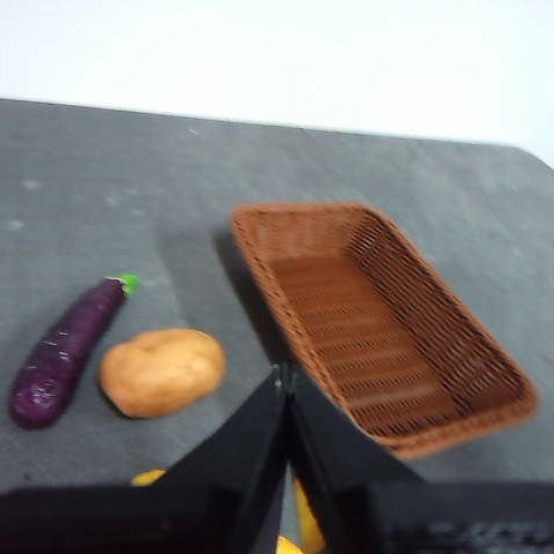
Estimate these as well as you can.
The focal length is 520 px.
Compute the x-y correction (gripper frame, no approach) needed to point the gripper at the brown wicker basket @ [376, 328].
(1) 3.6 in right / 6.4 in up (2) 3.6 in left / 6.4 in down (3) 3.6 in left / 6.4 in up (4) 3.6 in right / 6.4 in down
4
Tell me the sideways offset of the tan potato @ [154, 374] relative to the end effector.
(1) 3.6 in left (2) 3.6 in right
1
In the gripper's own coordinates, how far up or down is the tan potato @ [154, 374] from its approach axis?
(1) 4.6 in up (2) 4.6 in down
2
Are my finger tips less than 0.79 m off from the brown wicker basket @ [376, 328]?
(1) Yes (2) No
1
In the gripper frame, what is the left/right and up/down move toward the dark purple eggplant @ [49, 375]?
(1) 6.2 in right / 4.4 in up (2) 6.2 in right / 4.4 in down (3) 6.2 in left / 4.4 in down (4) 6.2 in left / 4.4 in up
3
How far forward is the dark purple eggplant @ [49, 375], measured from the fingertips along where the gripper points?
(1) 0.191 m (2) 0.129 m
1
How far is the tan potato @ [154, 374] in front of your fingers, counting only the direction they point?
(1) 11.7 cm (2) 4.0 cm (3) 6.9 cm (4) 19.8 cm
4
